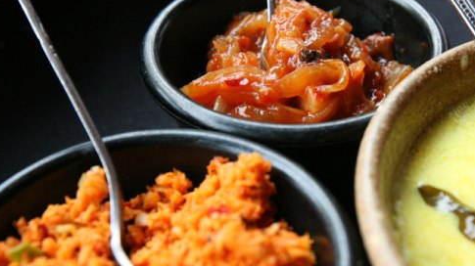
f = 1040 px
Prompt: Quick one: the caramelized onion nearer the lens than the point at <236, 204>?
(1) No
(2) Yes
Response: 1

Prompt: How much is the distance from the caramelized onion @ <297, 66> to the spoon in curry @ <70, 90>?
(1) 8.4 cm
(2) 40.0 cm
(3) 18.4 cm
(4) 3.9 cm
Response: 1

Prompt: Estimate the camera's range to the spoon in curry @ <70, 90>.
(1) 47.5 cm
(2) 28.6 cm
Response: 2

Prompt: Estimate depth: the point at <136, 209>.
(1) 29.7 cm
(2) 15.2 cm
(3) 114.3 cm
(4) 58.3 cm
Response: 1

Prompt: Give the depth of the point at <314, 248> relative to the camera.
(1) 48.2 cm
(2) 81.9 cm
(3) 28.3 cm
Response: 3

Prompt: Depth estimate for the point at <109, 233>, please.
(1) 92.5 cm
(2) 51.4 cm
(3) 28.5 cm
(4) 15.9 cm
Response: 3

